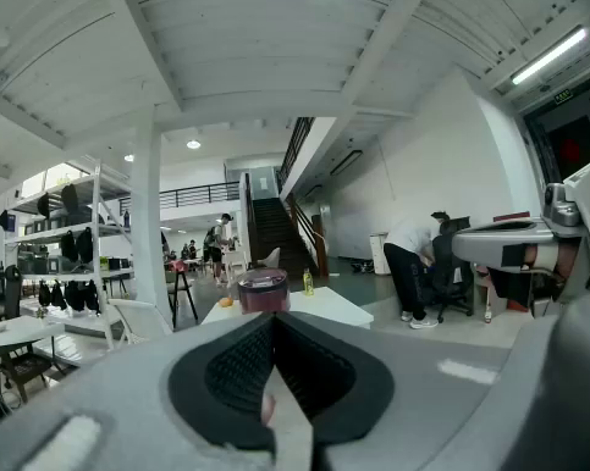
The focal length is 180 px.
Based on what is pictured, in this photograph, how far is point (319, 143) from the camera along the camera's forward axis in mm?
2848

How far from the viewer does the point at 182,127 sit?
5.528 ft

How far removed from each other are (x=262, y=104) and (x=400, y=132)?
90.93 inches

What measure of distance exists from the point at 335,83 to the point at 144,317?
2.848 m

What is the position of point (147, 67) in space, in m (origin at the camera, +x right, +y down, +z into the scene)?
(-1.161, -1.375, 0.842)

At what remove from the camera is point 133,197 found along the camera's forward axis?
1.375 m

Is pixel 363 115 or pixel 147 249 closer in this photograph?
pixel 147 249

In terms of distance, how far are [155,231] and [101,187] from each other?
27.81 inches

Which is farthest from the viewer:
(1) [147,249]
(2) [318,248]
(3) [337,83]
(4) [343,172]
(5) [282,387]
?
(4) [343,172]

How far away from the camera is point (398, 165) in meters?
2.858

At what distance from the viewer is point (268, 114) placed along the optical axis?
1831mm

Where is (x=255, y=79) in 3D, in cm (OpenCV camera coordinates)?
(-37.0, -166.4, 154.0)

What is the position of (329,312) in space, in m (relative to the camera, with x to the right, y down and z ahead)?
(0.169, 0.372, 0.857)

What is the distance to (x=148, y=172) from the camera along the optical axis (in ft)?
4.652

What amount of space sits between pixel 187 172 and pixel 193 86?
5.908 meters

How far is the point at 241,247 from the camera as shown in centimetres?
369.4

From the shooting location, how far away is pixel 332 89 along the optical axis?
1.866 metres

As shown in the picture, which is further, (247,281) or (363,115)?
(363,115)

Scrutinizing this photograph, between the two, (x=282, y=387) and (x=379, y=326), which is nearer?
(x=282, y=387)

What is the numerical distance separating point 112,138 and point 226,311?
7.801ft

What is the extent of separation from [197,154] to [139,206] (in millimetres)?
6085

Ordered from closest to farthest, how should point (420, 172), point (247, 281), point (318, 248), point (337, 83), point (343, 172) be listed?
point (247, 281) → point (337, 83) → point (420, 172) → point (318, 248) → point (343, 172)

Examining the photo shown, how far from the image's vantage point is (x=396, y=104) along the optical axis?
2.125 meters
